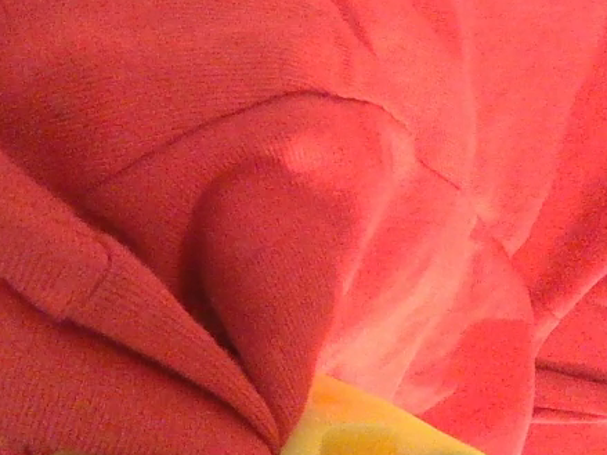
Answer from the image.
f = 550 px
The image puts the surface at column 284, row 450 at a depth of 6.7 centimeters.
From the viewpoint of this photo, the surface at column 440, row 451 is 6.8 centimeters away.
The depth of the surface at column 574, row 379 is 18.6 centimeters.
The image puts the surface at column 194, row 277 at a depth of 7.4 centimeters.
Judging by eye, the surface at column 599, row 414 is 18.6 centimeters from the camera.
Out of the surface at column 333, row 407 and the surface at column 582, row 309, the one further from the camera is the surface at column 582, row 309.
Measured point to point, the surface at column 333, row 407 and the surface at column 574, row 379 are 13.8 centimeters apart.
